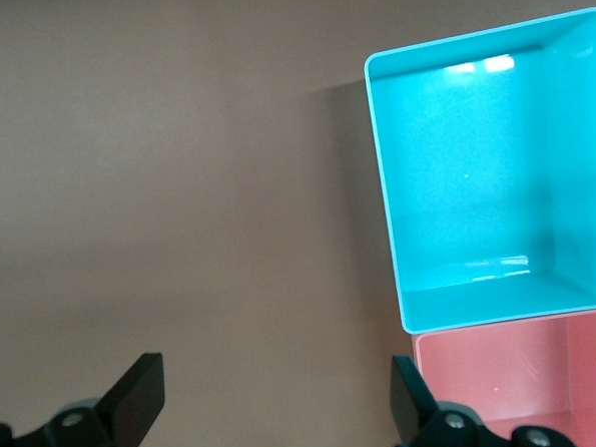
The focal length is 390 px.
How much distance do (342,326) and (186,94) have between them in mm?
391

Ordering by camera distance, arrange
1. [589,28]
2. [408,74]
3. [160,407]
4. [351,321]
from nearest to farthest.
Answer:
1. [160,407]
2. [589,28]
3. [408,74]
4. [351,321]

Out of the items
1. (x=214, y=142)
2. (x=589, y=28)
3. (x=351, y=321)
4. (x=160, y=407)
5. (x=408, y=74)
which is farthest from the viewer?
(x=351, y=321)

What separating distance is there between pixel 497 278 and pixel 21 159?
2.284 feet

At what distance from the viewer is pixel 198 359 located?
23.69 inches

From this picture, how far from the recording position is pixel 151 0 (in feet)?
1.625

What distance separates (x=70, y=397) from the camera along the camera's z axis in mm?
634

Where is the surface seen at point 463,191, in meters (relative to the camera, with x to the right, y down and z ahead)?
(0.223, -0.043, 0.517)

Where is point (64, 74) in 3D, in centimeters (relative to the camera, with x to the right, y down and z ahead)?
(-31.5, -20.1, 52.5)

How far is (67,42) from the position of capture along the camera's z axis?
0.516 meters

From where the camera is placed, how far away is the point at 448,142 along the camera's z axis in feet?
1.657

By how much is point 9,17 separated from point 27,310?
0.417 m

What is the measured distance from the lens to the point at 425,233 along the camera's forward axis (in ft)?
1.750

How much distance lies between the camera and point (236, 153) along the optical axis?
529mm

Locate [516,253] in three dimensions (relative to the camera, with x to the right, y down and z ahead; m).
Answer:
(0.304, 0.041, 0.529)

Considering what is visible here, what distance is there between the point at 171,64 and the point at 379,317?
0.451 metres

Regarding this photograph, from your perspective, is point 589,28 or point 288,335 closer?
point 589,28

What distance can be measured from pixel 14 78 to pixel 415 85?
53.8 centimetres

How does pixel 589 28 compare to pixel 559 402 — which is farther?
pixel 559 402

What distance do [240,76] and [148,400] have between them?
449 mm

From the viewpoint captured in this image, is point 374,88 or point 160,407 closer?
point 160,407

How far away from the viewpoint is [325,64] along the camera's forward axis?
1.624ft

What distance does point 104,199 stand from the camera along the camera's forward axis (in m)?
0.558
